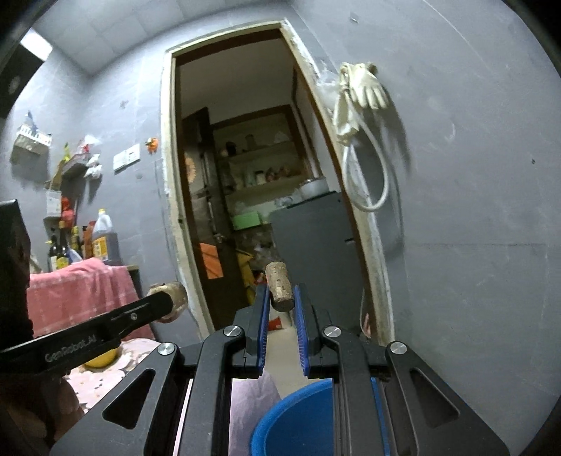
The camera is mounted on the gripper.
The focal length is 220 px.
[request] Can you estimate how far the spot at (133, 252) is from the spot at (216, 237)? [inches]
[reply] approx. 32.9 in
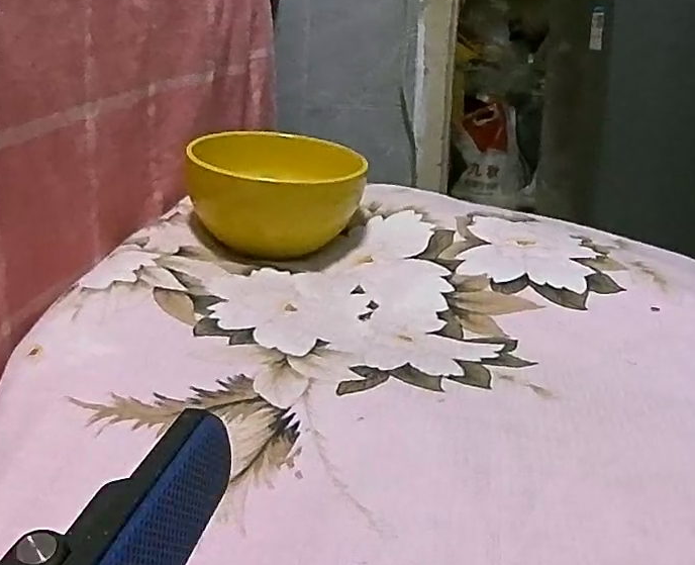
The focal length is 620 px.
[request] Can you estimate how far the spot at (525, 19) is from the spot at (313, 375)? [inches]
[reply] approx. 64.0 in
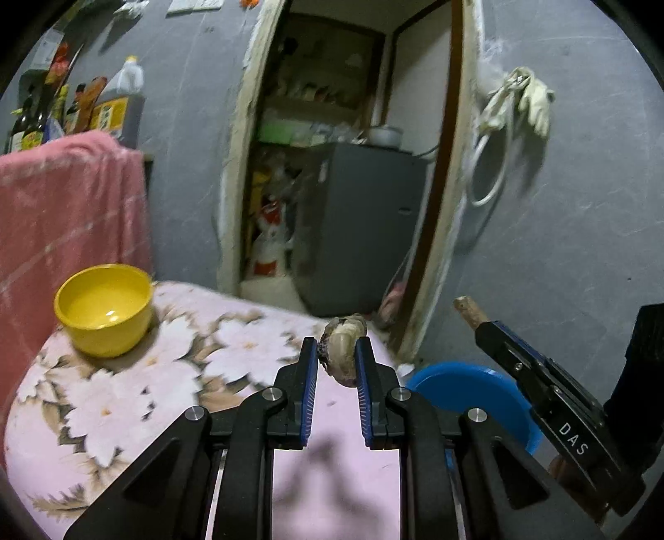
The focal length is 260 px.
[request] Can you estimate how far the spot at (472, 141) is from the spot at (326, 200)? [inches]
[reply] approx. 24.6 in
